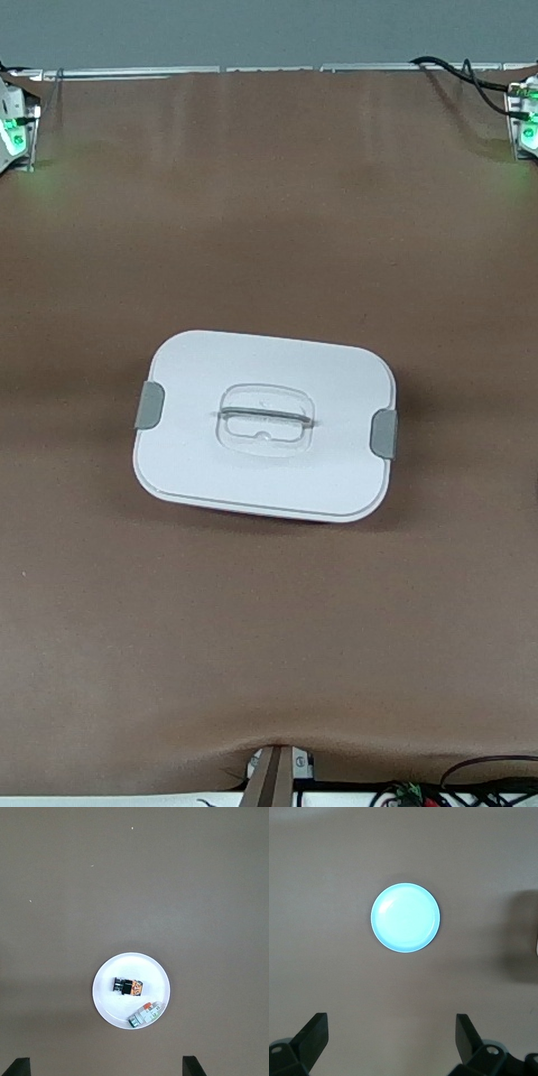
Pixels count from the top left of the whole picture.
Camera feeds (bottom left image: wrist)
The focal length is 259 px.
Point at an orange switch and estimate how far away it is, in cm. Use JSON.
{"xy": [128, 987], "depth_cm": 60.0}
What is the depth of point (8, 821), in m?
0.594
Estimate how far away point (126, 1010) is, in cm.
63.3
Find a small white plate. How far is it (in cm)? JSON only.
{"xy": [106, 1007], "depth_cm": 62.9}
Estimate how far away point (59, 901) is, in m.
0.611
